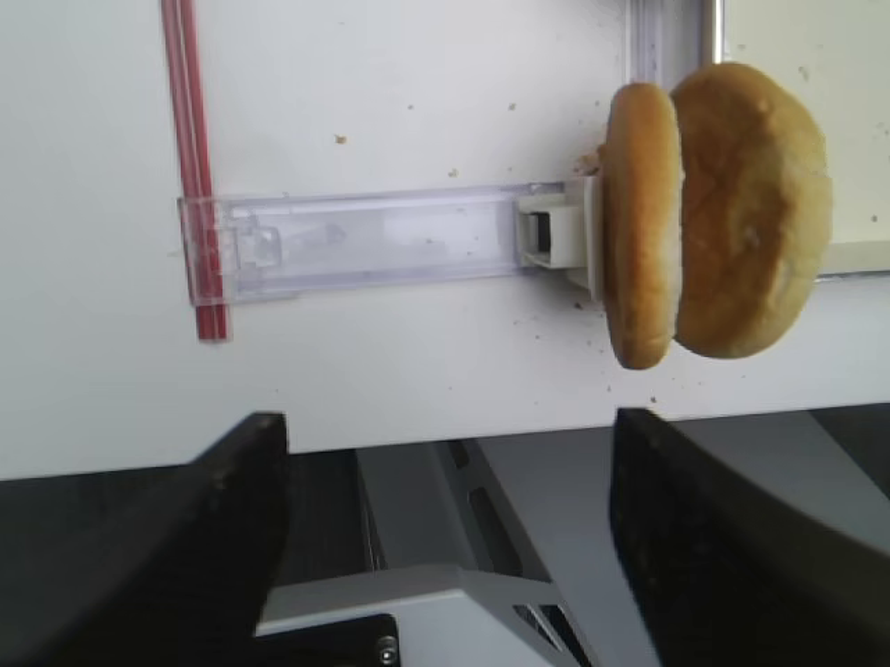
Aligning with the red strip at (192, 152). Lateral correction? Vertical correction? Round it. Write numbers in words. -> left: nine centimetres / up: three centimetres
